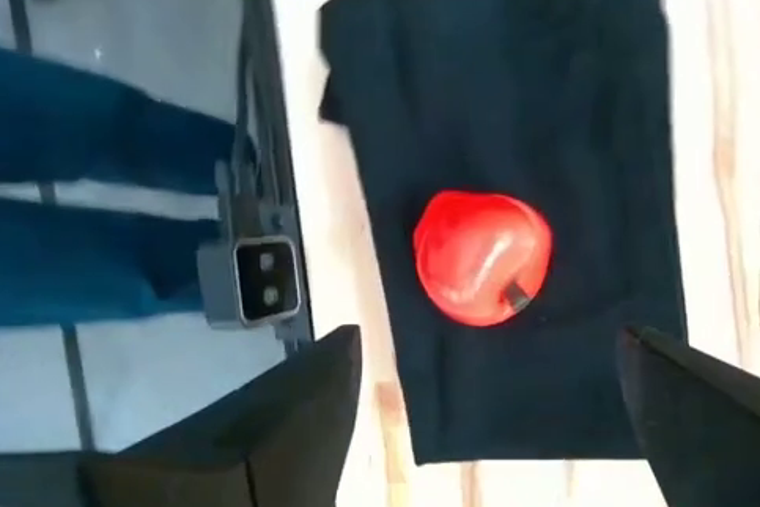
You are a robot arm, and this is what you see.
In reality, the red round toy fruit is six centimetres wide.
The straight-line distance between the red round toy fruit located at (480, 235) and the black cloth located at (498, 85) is eight centimetres.
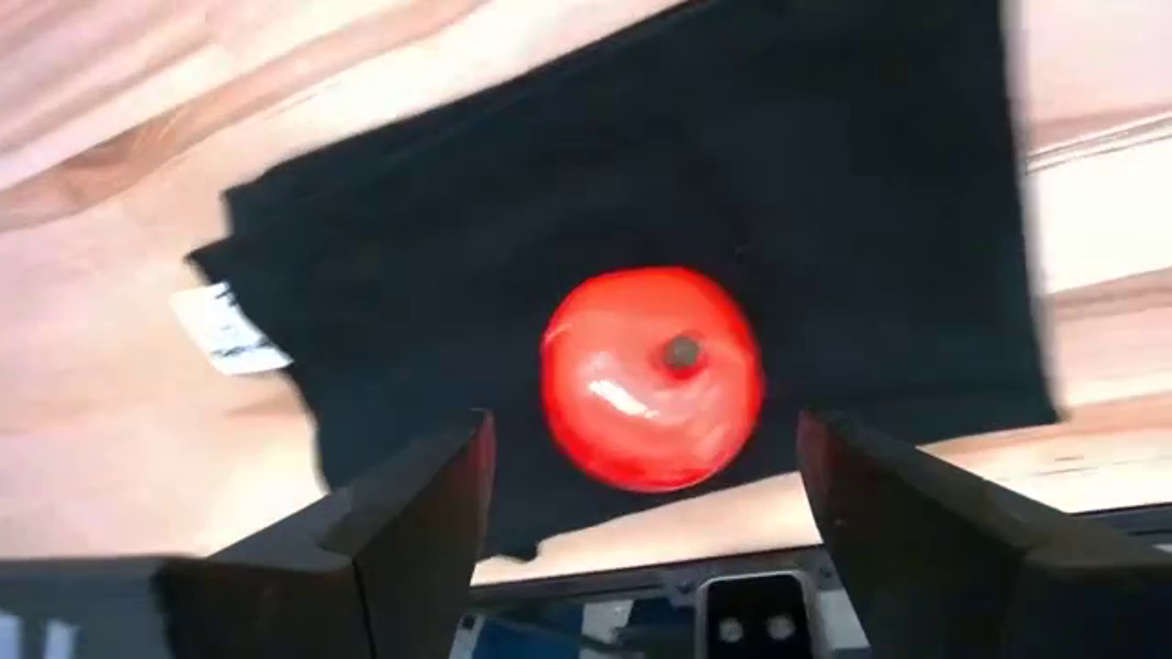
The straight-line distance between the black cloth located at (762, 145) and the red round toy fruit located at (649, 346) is six centimetres.
